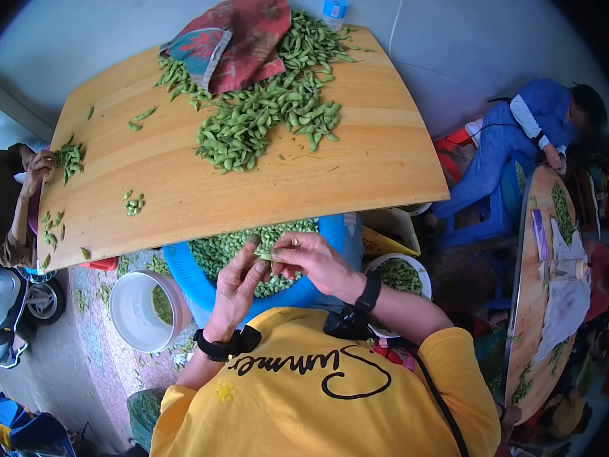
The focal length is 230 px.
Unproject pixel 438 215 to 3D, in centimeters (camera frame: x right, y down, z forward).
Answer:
(74.7, -8.7, 114.5)

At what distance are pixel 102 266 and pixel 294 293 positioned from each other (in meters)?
1.13

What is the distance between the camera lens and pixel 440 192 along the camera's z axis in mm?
426

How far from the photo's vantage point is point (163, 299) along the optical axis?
95.2 centimetres

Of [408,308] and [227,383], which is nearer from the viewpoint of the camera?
[227,383]

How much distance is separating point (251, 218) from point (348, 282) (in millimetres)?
182

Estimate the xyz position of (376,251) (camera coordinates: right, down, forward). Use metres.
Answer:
(0.295, 0.089, 0.923)

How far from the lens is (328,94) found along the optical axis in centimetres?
43.2

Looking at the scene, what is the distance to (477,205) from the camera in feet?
4.15

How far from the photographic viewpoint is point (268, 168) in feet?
1.27

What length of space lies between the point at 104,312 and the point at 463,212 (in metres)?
2.25

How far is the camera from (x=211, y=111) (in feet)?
1.26

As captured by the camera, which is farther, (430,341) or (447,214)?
(447,214)

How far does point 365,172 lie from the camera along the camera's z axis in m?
0.41

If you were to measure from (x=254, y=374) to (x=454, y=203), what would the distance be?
1.25m

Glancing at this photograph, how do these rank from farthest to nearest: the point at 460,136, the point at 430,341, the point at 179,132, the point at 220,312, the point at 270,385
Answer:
1. the point at 460,136
2. the point at 179,132
3. the point at 220,312
4. the point at 430,341
5. the point at 270,385

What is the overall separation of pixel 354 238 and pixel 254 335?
354mm

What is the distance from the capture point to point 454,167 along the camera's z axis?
1.20 meters

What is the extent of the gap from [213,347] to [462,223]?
1604mm

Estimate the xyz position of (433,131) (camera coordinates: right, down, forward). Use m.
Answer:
(0.770, -0.584, 1.154)

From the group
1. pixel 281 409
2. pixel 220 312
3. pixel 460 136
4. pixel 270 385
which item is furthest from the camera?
pixel 460 136

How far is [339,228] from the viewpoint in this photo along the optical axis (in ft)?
1.73
